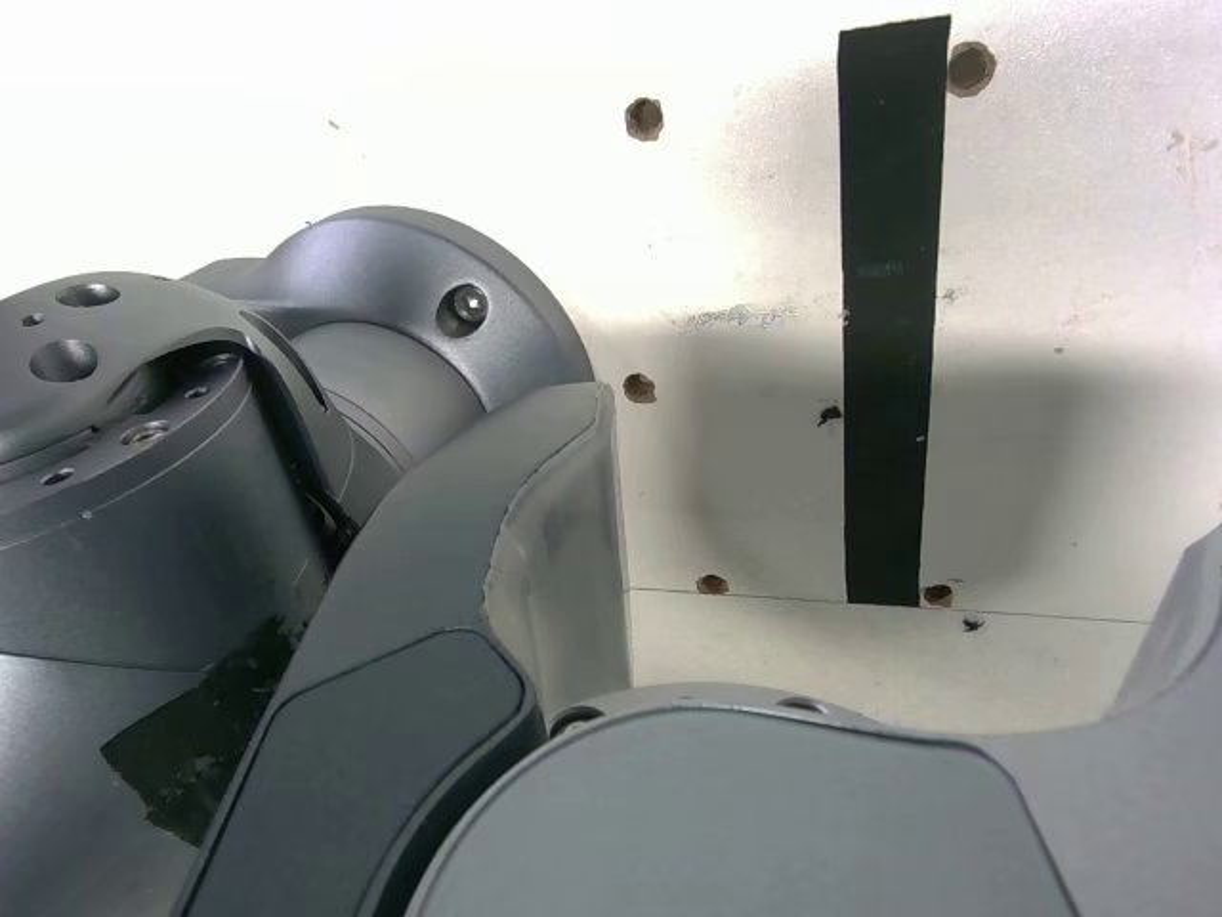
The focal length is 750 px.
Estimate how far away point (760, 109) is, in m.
0.155
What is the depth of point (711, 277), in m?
0.178
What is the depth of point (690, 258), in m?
0.176
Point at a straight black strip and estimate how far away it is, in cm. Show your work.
Pixel: (890, 308)
Opposite edges: (842, 311), (934, 311)
Size in pixels = 934 - 842 = 92 px
Physical size ≈ 2.0 cm
Distance = focal length × physical size / size in pixels = 750 × 2.0 / 92 = 16.3 cm
